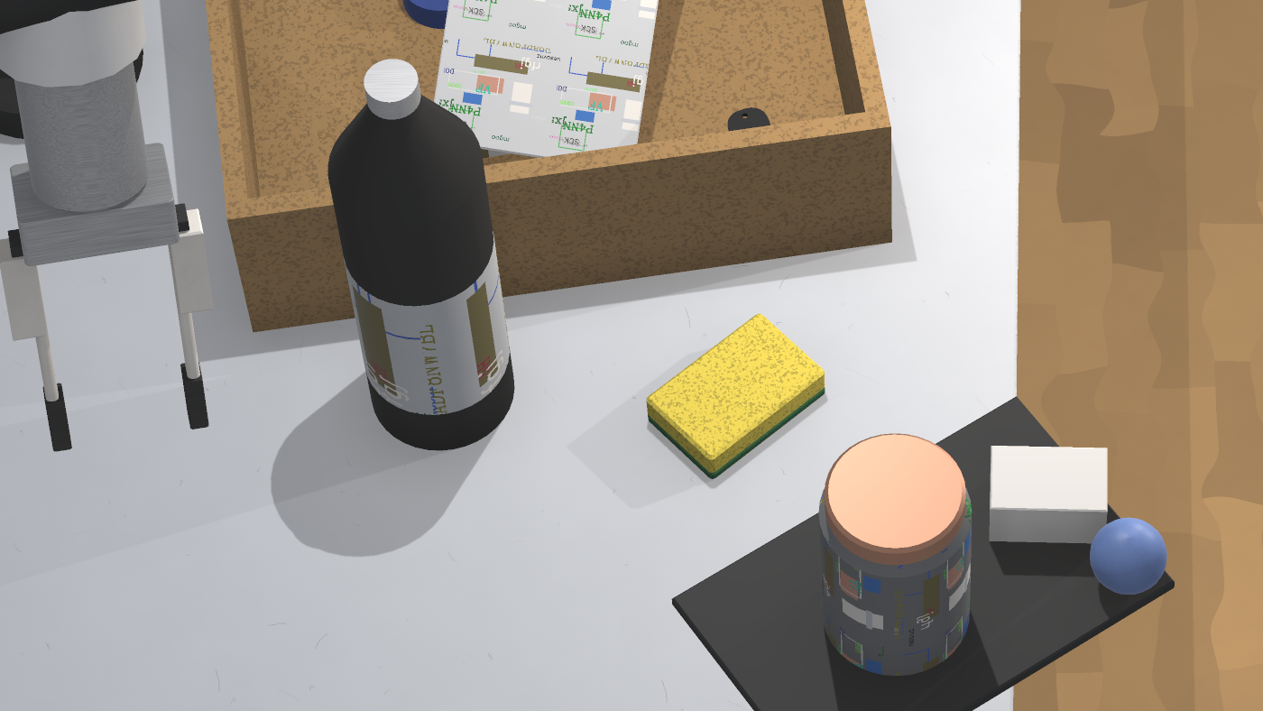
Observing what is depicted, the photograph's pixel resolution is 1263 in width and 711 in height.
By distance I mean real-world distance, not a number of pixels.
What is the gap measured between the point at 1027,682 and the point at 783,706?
1218 mm

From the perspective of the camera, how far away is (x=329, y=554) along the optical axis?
8.381ft

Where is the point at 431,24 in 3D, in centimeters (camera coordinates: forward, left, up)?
(276.5, 12.9, 21.4)

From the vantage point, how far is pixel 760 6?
9.065 ft

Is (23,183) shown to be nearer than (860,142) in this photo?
Yes

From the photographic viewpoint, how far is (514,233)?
2.597 m

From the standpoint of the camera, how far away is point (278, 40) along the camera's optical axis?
277.0cm

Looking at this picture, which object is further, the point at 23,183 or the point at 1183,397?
the point at 1183,397

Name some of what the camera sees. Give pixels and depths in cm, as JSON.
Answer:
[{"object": "jar", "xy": [895, 554], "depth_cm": 210.7}, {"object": "sponge", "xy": [735, 395], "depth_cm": 257.2}]

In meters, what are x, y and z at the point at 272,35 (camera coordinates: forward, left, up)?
(2.772, 0.232, 0.207)

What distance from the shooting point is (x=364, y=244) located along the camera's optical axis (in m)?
2.424

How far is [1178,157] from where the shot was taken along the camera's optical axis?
3670 millimetres

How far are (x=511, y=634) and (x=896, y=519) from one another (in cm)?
45.8

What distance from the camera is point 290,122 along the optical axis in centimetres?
273.2

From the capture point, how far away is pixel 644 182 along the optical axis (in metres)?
2.572

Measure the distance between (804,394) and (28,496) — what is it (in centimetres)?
47.3

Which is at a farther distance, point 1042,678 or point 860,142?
point 1042,678

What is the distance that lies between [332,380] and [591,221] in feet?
0.616
